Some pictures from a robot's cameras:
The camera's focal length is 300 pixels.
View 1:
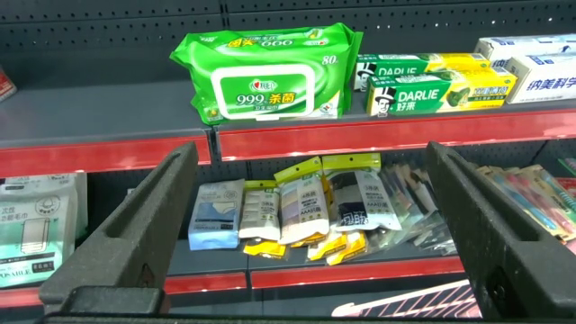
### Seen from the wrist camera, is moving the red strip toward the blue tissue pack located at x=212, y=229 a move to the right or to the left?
right

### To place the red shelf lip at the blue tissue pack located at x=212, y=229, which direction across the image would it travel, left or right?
left

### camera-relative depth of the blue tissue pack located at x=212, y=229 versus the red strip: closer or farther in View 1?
farther

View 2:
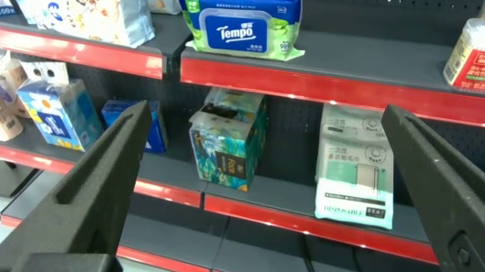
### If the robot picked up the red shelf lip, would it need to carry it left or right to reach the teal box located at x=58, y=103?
left

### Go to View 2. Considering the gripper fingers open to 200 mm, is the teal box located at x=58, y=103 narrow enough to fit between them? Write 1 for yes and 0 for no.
1

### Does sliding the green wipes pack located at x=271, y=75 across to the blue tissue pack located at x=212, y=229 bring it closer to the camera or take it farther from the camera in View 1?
farther

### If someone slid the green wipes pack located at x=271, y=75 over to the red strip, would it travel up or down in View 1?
down

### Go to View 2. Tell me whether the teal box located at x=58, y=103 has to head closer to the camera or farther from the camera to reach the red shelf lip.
closer

